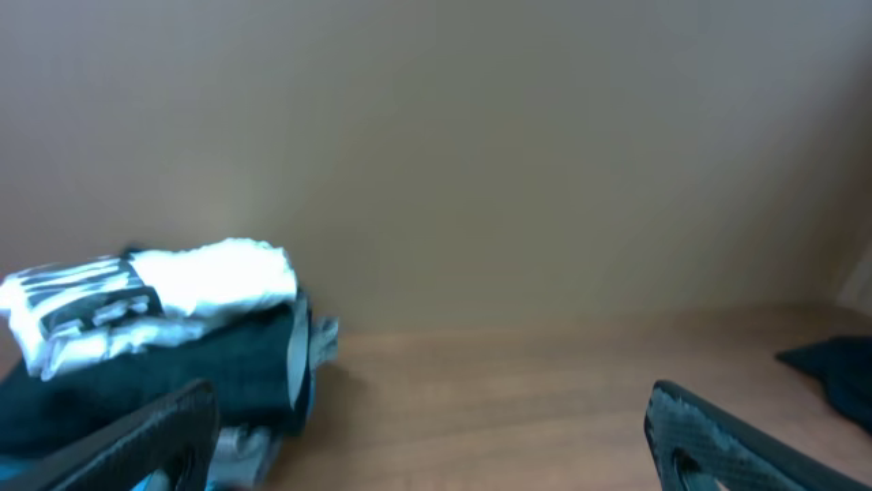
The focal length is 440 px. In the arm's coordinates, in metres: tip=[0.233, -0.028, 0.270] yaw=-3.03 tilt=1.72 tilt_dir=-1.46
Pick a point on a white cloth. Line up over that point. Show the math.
White cloth: at (91, 311)
Where the gripper would land: below the image
Error right in the image ≈ -0.270 m
Error up in the image ≈ 0.241 m
Image right, in the arm's axes = (cos(yaw), sin(yaw)) = (cos(-3.03), sin(-3.03)) = (-0.994, -0.111)
Image up, in the arm's axes = (-sin(yaw), cos(yaw)) = (0.111, -0.994)
Move = error right × image right + error up × image up = -0.270 × (-0.994, -0.111) + 0.241 × (0.111, -0.994) = (0.295, -0.210) m
New position = tip + move = (0.233, -0.028) + (0.295, -0.210) = (0.528, -0.238) m
Length of the move = √(0.295² + (-0.210)²) = 0.362 m
Lined up to begin with (within 0.02 m)? 0.362 ≥ 0.02, so no
